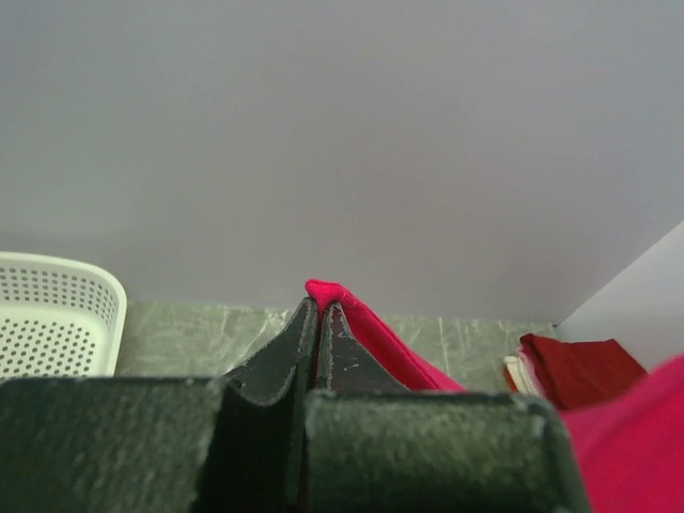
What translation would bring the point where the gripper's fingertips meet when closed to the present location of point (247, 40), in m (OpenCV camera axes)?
(-0.087, -0.237, 0.266)

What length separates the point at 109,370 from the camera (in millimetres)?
489

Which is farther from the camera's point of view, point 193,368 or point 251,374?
point 193,368

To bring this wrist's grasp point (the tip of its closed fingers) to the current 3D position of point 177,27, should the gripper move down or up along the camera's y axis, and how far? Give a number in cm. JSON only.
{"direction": "up", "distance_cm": 23.9}

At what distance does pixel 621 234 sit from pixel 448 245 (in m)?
0.36

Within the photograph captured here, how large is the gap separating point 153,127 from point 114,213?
0.14m

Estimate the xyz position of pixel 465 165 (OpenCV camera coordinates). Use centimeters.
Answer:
(17.6, -13.3, 58.8)

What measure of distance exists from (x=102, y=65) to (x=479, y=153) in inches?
18.22

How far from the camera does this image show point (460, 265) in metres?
0.76

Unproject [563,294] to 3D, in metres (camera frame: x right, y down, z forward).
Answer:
(0.490, 0.077, 0.913)

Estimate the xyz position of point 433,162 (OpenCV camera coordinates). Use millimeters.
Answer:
(128, -133, 576)

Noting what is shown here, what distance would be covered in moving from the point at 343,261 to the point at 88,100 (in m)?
0.41

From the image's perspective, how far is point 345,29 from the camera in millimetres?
426

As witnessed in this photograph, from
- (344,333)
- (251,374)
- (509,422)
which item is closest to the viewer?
(509,422)

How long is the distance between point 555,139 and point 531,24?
0.18m

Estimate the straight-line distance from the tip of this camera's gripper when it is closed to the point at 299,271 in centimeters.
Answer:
54.3

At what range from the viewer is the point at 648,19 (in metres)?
0.48

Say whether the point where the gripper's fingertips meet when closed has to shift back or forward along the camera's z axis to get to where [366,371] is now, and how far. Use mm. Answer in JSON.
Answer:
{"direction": "back", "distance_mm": 65}

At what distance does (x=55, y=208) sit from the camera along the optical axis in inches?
20.25

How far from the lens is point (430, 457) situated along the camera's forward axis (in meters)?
0.03

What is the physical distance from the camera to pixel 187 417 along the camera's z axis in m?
0.03

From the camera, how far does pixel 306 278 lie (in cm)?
70.3

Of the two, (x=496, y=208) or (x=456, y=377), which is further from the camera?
(x=456, y=377)

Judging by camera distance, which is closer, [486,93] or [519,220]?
[486,93]

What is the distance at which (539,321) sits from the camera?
98.3cm

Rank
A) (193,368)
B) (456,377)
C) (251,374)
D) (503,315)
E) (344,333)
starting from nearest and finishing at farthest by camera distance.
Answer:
1. (251,374)
2. (344,333)
3. (193,368)
4. (456,377)
5. (503,315)

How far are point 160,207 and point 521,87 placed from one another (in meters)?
0.48
